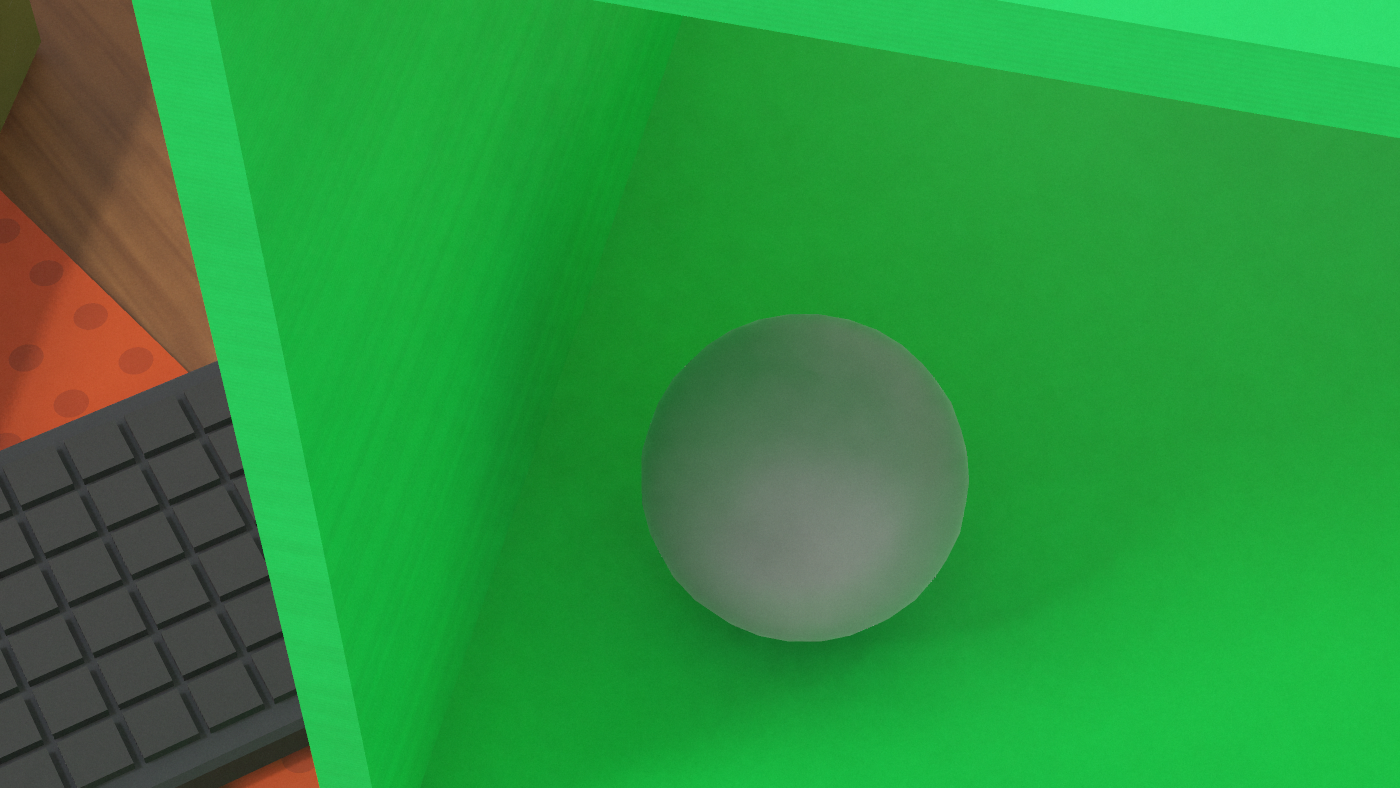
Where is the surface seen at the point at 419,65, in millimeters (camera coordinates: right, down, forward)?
(-29, -34, 270)

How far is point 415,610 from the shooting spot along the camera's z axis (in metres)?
0.314

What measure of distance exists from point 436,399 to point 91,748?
43.0 cm

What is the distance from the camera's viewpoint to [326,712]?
0.974 ft

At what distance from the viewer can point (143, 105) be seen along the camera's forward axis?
87.3 centimetres

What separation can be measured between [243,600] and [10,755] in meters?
0.076

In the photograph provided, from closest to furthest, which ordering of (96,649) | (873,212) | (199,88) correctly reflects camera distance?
(199,88), (873,212), (96,649)

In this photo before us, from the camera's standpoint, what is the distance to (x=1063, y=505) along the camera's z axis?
0.362m

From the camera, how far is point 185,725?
0.707 meters

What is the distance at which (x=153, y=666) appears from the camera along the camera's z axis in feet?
2.355

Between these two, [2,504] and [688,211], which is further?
[2,504]

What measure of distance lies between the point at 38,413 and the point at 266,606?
0.115 metres

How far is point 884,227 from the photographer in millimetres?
393

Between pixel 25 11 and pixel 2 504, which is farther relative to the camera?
pixel 25 11

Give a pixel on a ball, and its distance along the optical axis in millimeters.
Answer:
[804,477], 318 millimeters

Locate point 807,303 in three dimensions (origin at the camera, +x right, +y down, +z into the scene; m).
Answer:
(0.016, -0.013, 0.384)

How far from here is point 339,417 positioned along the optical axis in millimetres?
265

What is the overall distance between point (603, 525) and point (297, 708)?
1.223ft
